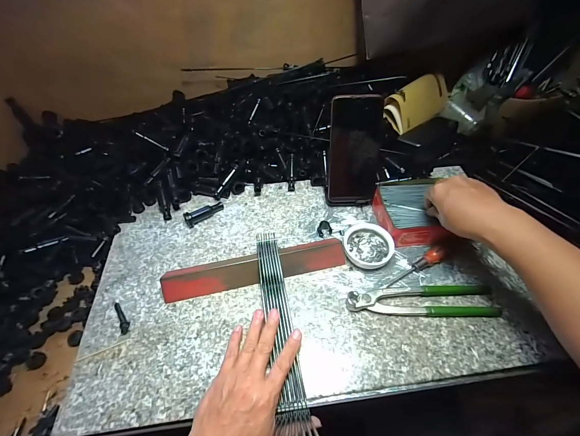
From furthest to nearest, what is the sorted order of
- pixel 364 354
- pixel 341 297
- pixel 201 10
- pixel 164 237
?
1. pixel 201 10
2. pixel 164 237
3. pixel 341 297
4. pixel 364 354

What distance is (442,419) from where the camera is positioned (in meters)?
0.432

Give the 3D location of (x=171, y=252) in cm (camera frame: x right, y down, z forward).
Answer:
(-18.7, 5.3, 46.0)

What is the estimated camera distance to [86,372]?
1.161 feet

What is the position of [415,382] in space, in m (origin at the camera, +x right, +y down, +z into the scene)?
(0.147, 0.193, 0.340)

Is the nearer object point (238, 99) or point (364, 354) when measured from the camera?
point (364, 354)

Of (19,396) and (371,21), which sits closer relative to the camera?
(19,396)

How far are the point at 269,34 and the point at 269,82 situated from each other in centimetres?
9.1

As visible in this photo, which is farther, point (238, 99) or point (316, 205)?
point (238, 99)

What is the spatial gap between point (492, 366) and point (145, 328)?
17.23 inches

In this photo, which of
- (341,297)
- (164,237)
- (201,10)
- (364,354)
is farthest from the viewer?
(201,10)

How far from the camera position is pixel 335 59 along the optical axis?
0.624 meters

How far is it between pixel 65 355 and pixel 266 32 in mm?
638

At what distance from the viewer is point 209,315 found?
39.4 cm

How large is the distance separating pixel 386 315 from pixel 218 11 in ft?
1.966

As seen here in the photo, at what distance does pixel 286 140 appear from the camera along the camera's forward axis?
57.2cm

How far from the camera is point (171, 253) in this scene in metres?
0.459

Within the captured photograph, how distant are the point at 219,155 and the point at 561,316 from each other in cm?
51.2

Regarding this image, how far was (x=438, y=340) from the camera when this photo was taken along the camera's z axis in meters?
0.368

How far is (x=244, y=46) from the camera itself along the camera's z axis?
0.594 metres

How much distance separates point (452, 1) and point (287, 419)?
65.9 cm

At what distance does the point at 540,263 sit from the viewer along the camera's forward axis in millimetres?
293

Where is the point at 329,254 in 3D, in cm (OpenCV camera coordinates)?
(5.8, 5.3, 42.6)
